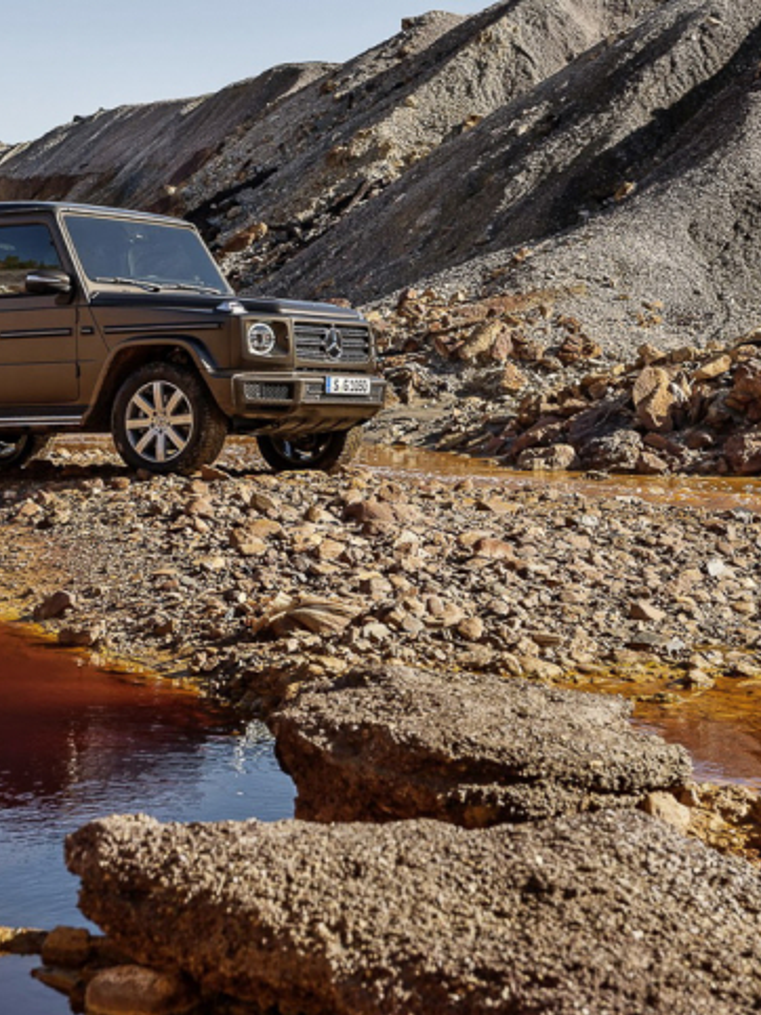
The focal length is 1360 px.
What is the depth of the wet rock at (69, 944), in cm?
358.4
